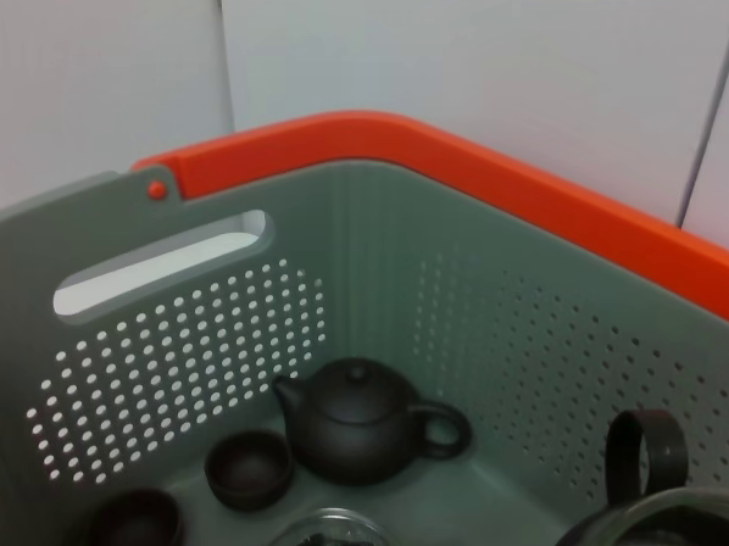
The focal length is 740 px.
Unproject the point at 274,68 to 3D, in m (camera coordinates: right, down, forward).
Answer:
(-0.064, -0.146, 0.531)

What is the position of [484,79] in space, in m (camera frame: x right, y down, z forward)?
(0.063, -0.101, 0.385)

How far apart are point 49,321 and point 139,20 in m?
0.278

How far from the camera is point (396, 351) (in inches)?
17.93

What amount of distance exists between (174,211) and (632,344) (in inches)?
8.57

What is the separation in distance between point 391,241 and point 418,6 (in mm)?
128

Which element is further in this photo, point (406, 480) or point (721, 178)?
point (406, 480)

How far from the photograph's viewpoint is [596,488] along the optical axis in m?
0.371

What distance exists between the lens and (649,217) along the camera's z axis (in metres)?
0.302

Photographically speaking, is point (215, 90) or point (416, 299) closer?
point (416, 299)

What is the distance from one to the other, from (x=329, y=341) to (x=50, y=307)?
0.570 feet

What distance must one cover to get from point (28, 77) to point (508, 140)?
329 millimetres

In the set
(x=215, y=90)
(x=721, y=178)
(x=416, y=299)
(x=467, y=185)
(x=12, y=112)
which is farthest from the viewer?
(x=215, y=90)

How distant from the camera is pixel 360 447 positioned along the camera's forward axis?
410mm

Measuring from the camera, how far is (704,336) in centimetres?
29.4

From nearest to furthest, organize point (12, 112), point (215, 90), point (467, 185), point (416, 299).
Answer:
point (467, 185) → point (416, 299) → point (12, 112) → point (215, 90)

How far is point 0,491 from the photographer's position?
323mm

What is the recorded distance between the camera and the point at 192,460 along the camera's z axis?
16.84 inches

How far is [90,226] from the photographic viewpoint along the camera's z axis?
328 millimetres

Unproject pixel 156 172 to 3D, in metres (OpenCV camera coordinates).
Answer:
(-0.095, -0.046, 0.341)

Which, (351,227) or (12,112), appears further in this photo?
(12,112)

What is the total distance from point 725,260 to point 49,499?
12.88 inches

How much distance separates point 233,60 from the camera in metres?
0.573
